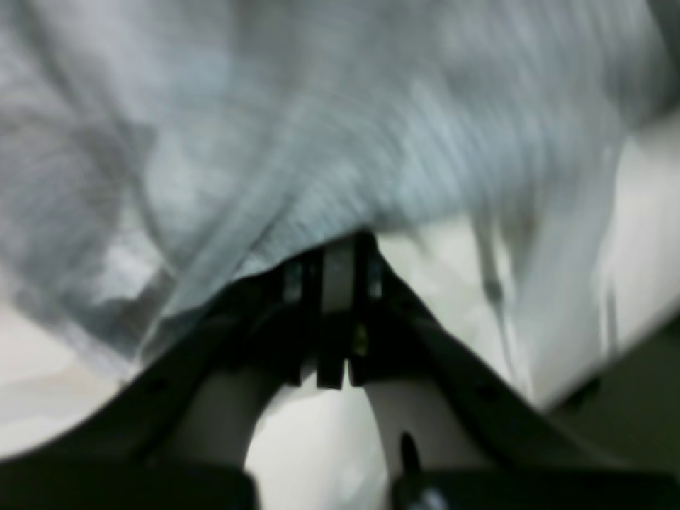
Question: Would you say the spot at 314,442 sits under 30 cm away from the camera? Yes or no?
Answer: Yes

